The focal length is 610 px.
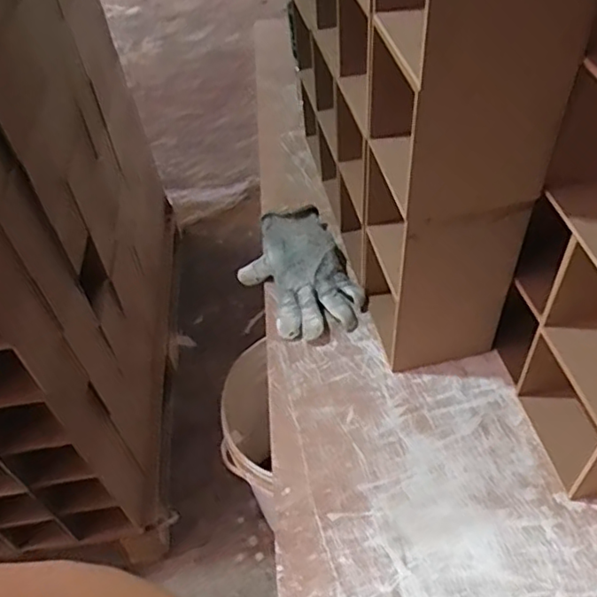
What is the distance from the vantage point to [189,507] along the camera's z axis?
129.0cm

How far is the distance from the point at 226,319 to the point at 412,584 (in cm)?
121.7

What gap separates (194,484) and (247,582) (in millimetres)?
231

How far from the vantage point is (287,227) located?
2.466 ft

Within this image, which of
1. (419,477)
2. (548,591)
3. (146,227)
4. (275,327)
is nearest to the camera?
(548,591)

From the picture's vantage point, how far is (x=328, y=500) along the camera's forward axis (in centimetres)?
55.5

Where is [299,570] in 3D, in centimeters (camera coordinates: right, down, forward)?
(0.1, 22.7, 51.6)

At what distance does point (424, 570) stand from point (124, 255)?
2.811 feet

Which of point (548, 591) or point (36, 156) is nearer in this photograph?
point (548, 591)

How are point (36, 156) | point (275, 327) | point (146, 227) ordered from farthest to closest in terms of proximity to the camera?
point (146, 227) > point (36, 156) > point (275, 327)

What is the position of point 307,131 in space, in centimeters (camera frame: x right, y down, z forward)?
(1.4, -24.7, 89.6)

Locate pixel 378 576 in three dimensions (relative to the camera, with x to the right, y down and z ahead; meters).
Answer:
(0.066, 0.229, 0.509)

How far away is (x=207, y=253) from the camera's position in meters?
1.898

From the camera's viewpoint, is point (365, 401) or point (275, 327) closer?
point (365, 401)

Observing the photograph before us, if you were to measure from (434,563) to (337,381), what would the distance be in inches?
7.72

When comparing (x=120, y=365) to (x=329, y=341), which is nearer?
(x=329, y=341)

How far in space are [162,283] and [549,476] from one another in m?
1.234

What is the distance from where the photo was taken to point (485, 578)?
0.501m

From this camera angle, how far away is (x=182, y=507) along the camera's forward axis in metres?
1.294

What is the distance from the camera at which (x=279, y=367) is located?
0.652m

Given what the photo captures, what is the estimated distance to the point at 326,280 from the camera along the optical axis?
69.9 cm

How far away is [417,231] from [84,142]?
32.11 inches

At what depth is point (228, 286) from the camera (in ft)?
5.858
